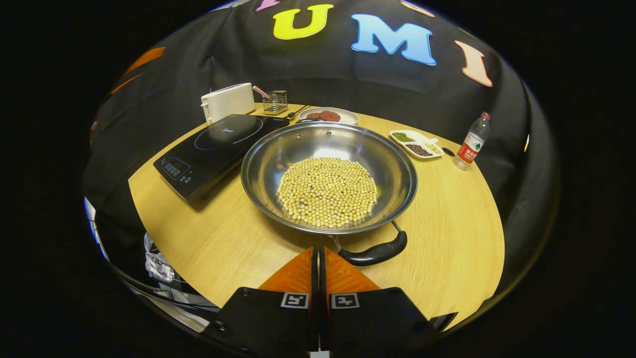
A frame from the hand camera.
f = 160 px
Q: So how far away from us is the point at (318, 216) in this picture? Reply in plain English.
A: Looks like 228 mm.
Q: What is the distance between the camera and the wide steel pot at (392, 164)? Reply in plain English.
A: The camera is 262 mm from the wide steel pot at (392, 164).
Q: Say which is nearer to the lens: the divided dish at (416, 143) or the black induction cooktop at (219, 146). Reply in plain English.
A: The black induction cooktop, it seems.
